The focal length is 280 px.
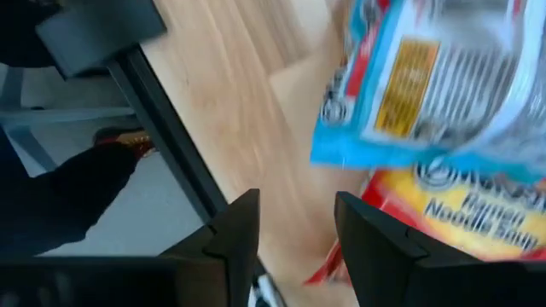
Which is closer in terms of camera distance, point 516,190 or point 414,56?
point 414,56

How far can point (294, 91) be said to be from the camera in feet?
0.512

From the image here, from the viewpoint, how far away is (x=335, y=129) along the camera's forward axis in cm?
11.3

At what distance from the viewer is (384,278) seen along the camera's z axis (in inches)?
2.71

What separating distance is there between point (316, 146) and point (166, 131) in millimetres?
90

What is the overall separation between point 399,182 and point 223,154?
0.099 metres

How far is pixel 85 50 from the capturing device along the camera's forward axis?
0.437ft

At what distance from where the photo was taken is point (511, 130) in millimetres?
101

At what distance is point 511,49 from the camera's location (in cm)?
9.1

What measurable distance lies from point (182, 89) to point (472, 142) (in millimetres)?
138

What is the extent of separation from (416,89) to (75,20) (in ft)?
0.504

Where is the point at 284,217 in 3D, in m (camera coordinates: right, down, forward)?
(0.007, 0.041, 0.181)

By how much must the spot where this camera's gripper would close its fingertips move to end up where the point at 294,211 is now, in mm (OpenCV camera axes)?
(3, 18, 71)

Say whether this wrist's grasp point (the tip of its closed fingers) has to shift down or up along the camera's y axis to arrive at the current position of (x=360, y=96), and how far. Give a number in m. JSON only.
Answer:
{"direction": "up", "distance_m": 0.041}

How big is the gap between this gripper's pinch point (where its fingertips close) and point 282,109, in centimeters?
6.7

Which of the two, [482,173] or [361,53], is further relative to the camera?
[482,173]

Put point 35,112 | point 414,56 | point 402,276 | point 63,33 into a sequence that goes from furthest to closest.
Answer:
1. point 35,112
2. point 63,33
3. point 414,56
4. point 402,276

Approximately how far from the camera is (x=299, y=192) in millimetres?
176

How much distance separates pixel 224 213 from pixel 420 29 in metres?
0.096

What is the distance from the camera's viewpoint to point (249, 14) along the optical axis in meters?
0.142

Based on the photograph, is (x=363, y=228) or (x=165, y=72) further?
(x=165, y=72)

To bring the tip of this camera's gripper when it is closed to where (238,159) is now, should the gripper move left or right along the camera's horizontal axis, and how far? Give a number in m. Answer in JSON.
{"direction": "left", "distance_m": 0.031}

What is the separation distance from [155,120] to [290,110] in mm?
77

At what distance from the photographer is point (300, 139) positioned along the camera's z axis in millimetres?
165

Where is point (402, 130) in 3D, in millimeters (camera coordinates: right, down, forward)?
(50, -9, 107)

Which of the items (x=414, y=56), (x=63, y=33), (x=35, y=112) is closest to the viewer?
(x=414, y=56)

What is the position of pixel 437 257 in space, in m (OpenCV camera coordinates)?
(0.035, 0.022, 0.058)
